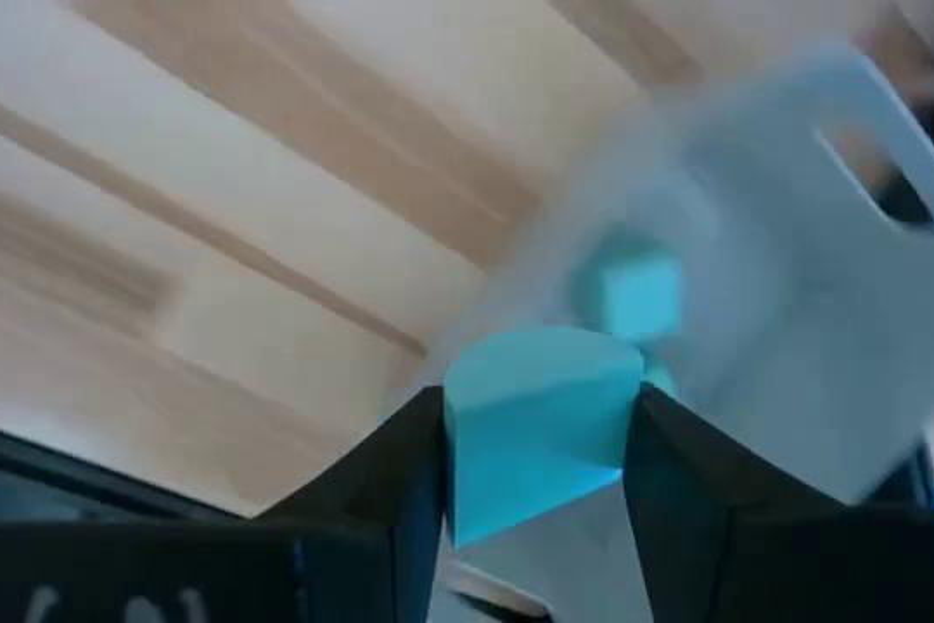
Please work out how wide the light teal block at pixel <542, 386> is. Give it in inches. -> 1.2in
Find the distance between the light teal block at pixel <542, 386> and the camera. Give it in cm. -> 9.0cm
